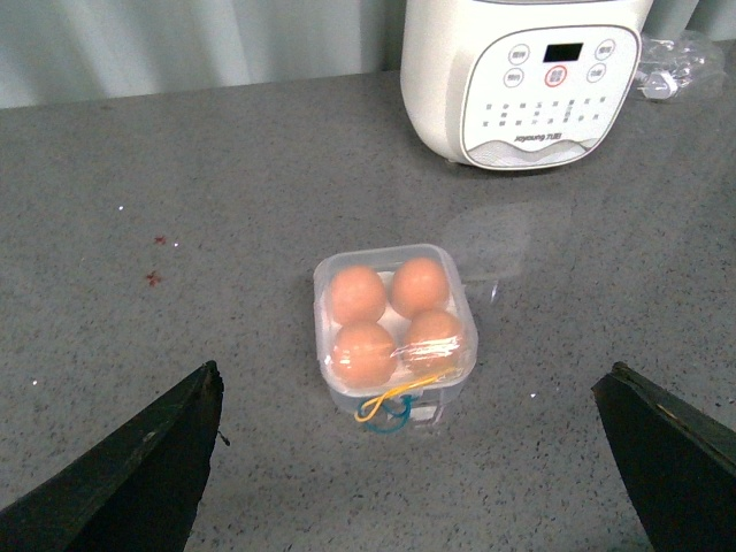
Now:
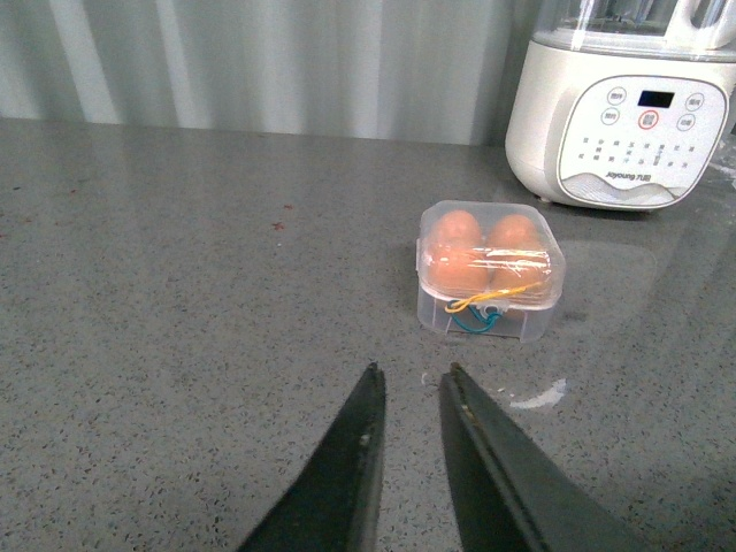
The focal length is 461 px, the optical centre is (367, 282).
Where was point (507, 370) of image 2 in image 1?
[430, 453]
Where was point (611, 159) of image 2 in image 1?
[518, 123]
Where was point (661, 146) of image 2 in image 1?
[571, 102]
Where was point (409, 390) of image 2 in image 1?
[334, 511]
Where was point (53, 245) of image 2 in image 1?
out of view
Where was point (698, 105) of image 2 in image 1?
[609, 52]
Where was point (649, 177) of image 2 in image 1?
[559, 135]
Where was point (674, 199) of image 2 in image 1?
[586, 151]
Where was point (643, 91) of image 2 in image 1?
[548, 45]
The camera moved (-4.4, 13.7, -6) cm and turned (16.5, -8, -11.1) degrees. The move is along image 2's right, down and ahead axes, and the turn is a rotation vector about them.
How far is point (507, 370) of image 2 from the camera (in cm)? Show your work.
Match in image 1: (430, 453)
Lens distortion: small
With the camera's turn undone = (430, 453) rotated by (-16.5, 8, 11.1) degrees = (458, 653)
Shift in y = 653 − 370 = 283 px
Pixels from centre = 653 − 282 = 371 px
Depth = (focal length × move down − pixels from centre × move ahead) ÷ shift = (461 × 13.7 − 371 × (-6)) ÷ 283 = (6315.7 − (-2226)) ÷ 283 = 8541.7 ÷ 283 = 30.2 cm
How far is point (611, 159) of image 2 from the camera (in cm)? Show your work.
Match in image 1: (518, 123)
Lens distortion: small
With the camera's turn undone = (518, 123) rotated by (-16.5, 8, 11.1) degrees = (600, 294)
Shift in y = 294 − 159 = 135 px
Pixels from centre = 294 − 282 = 12 px
Depth = (focal length × move down − pixels from centre × move ahead) ÷ shift = (461 × 13.7 − 12 × (-6)) ÷ 135 = (6315.7 − (-72)) ÷ 135 = 6387.7 ÷ 135 = 47.3 cm
